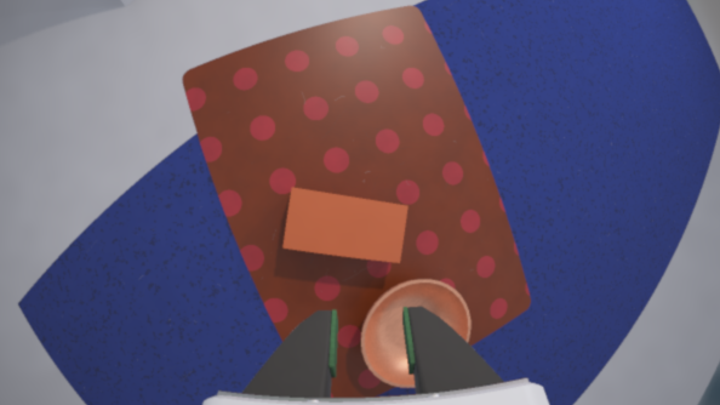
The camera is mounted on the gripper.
The distance from the camera to the block located at column 344, row 226 comes out to 0.284 metres.
Between the point at column 506, row 102 and the point at column 645, row 237, the one that lies farther from the camera is the point at column 645, row 237.
The scene depth at the bowl located at column 389, row 329 is 0.315 metres.
From the viewpoint of this photo, the point at column 361, row 73 is 0.323 metres away.
Comparing the point at column 702, row 176 and the point at column 577, row 81, the smaller distance from the camera belongs to the point at column 577, row 81.
